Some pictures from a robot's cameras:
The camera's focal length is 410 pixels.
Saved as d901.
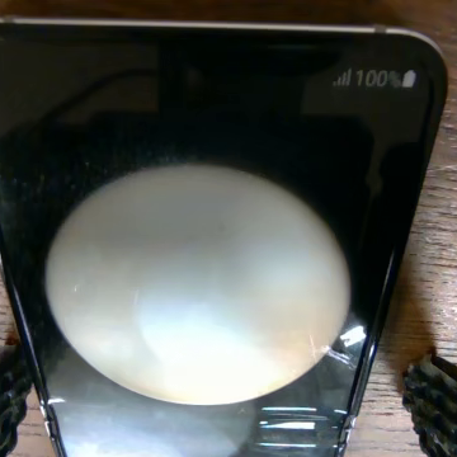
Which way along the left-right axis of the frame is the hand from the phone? right
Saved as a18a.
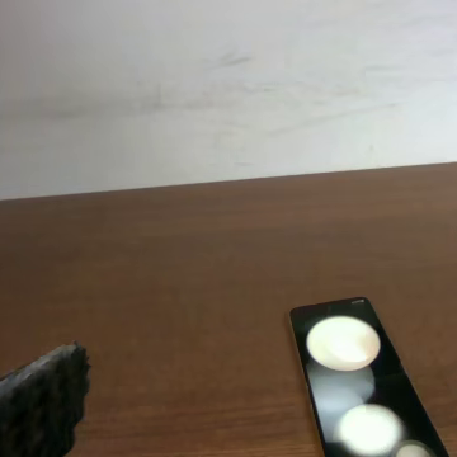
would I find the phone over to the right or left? right
